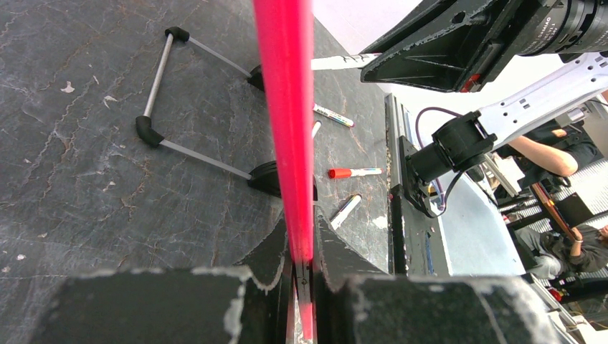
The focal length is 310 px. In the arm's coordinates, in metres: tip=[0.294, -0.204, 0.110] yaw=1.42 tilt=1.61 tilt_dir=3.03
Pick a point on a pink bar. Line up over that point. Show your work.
Pink bar: pixel (284, 17)
Where the gripper would land: (206, 282)
Error right in the picture ≈ -0.068 m (measured parallel to the ground, though from here the point appears right of the landing spot)
Error up in the picture ≈ -0.044 m (measured parallel to the ground, though from here the point appears above the landing spot)
Picture right, in the arm's axes = (cos(yaw), sin(yaw)) = (cos(1.42), sin(1.42)) = (0.150, 0.989)
Picture up, in the arm's axes = (-sin(yaw), cos(yaw)) = (-0.989, 0.150)
Move = error right × picture right + error up × picture up = -0.068 × (0.150, 0.989) + (-0.044) × (-0.989, 0.150) = (0.033, -0.074) m
Goal = tip + move = (0.294, -0.204) + (0.033, -0.074) = (0.327, -0.278) m
Length of the move = √(0.033² + (-0.074)²) = 0.081 m
Lined up to begin with (within 0.02 m)? 0.081 ≥ 0.02, so no
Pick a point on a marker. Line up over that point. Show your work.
Marker: pixel (340, 216)
Where the gripper would land: (206, 282)
Error right in the picture ≈ 0.138 m
Error up in the picture ≈ 0.115 m
Picture right, in the arm's axes = (cos(yaw), sin(yaw)) = (cos(1.42), sin(1.42)) = (0.150, 0.989)
Picture up, in the arm's axes = (-sin(yaw), cos(yaw)) = (-0.989, 0.150)
Move = error right × picture right + error up × picture up = 0.138 × (0.150, 0.989) + 0.115 × (-0.989, 0.150) = (-0.093, 0.154) m
Goal = tip + move = (0.294, -0.204) + (-0.093, 0.154) = (0.201, -0.050) m
Length of the move = √((-0.093)² + 0.154²) = 0.180 m
Lined up to begin with (within 0.02 m)? 0.180 ≥ 0.02, so no
